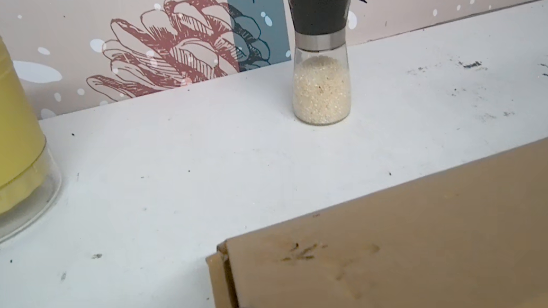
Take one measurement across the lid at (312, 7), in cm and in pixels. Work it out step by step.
Actual size ≈ 5.2 cm
Edge pixels: (291, 10), (349, 3)
Size in pixels = √((349 − 291)² + (10 − 3)²) = 58 px
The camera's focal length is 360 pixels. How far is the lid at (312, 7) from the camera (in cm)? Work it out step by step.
Distance = focal length × actual size / size in pixels = 360 × 5.2 / 58 = 32.3 cm
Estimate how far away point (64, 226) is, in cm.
29.8
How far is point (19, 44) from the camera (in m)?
0.47
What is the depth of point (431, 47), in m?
0.51
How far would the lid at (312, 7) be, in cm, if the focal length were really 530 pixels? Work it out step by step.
Distance = focal length × actual size / size in pixels = 530 × 5.2 / 58 = 47.5 cm
